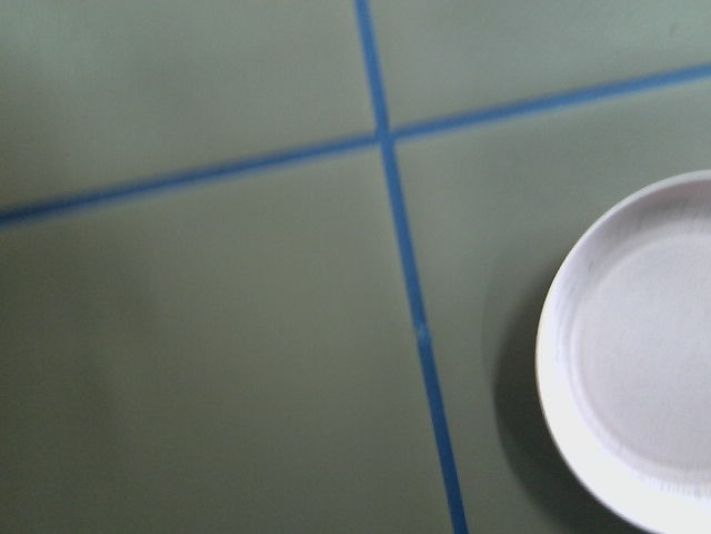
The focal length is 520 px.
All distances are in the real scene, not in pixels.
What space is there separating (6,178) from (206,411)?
217 mm

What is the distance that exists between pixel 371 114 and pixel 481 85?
0.077 metres

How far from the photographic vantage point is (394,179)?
355 millimetres

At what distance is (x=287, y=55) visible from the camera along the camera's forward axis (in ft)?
1.174

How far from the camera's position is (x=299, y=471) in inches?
13.94

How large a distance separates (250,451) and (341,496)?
7.0 cm

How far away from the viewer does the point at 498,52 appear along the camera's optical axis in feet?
1.156

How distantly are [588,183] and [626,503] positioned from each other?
208 mm

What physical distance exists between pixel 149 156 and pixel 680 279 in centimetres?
37.2

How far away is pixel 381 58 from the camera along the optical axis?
355 mm

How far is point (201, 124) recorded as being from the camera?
1.181 feet

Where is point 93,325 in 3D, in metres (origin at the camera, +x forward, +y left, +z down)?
(0.361, 0.183, 0.039)

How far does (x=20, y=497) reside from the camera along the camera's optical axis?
1.186ft

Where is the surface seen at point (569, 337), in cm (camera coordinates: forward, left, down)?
(34.3, -14.2, 4.5)

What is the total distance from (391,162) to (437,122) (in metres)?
0.041

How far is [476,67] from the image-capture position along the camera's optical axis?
35.3 centimetres

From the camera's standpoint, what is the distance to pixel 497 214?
1.154 feet

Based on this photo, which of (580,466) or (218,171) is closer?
(580,466)

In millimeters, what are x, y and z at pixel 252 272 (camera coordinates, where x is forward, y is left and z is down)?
(357, 71, 1)

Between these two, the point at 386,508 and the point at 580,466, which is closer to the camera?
the point at 580,466
